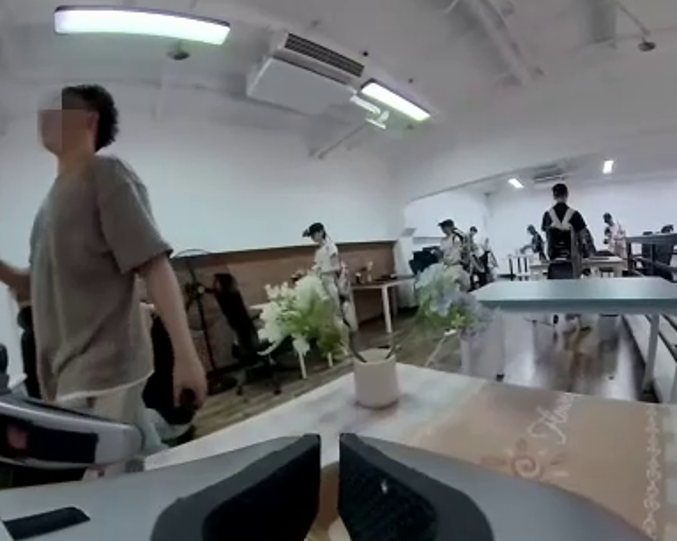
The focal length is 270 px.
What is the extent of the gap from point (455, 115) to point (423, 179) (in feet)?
3.769

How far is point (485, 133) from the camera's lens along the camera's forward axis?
3.567 meters

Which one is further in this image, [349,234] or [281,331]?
[349,234]

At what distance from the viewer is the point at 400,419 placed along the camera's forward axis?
39.5 centimetres

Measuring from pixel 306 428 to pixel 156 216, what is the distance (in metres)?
2.863

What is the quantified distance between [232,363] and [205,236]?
4.821ft

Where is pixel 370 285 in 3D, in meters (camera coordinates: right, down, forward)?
(0.457, 0.211, 3.803)

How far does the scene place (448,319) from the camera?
1.286 feet

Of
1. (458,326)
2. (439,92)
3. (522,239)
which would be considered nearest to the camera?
(458,326)

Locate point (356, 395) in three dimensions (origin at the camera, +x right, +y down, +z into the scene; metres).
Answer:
(0.035, 0.237, 0.473)

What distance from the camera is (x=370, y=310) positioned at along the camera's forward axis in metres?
4.195

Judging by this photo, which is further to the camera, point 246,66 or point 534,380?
point 246,66

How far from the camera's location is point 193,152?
8.964 feet

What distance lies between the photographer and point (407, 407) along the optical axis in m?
0.433

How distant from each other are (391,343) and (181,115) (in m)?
3.660

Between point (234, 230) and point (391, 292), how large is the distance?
276.8cm

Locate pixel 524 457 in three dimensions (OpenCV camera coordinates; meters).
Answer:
(0.239, 0.227, 0.249)

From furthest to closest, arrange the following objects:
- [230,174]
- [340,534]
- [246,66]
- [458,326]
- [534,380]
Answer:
[230,174] > [246,66] > [534,380] > [458,326] > [340,534]

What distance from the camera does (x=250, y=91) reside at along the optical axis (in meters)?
2.202

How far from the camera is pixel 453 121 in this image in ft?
12.704

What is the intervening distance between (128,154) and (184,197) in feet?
2.513

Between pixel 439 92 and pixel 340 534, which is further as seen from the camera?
pixel 439 92

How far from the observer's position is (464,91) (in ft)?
11.102
